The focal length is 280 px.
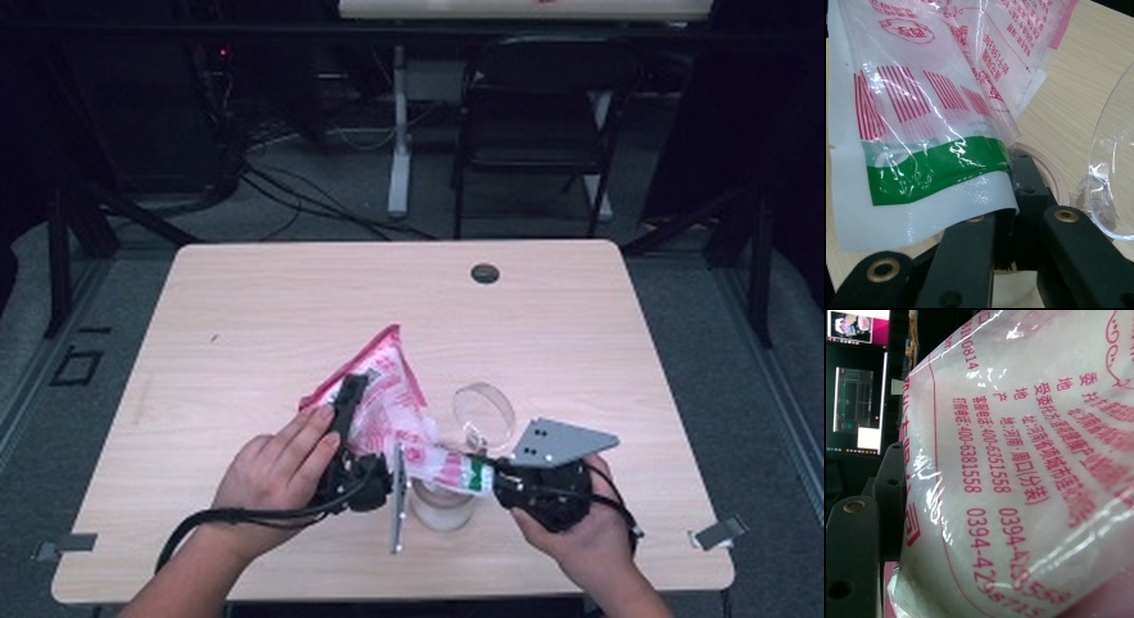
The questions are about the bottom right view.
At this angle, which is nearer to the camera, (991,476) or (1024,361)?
(991,476)

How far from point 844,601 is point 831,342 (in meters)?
2.059

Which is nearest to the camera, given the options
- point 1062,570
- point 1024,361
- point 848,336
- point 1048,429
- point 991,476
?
point 1062,570

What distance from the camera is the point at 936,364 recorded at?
0.162 meters

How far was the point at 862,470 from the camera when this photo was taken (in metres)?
2.062

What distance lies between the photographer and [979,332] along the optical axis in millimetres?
167

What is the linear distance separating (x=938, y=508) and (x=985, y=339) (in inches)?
4.87

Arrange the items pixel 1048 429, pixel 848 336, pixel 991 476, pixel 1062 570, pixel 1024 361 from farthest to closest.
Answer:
1. pixel 848 336
2. pixel 1024 361
3. pixel 1048 429
4. pixel 991 476
5. pixel 1062 570

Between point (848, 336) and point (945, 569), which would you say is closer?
point (945, 569)

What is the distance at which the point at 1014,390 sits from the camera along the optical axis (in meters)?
0.145

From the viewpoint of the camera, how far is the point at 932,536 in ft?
0.245

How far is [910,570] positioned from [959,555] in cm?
1.7

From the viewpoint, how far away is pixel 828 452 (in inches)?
71.32

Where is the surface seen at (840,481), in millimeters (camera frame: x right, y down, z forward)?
(-1134, 142, 2126)

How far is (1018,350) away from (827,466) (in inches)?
90.07

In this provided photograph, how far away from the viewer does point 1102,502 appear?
7.3cm

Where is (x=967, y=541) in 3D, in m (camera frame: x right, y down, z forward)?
(-0.003, 0.020, 0.072)

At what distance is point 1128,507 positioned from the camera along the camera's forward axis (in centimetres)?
7.0

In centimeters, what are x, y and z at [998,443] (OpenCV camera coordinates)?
(0.6, -0.8, 10.2)

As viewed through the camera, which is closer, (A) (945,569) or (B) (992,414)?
(A) (945,569)

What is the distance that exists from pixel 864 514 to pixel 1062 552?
5.0 centimetres

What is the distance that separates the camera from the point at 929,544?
74 millimetres

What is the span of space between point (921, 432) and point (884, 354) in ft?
6.282
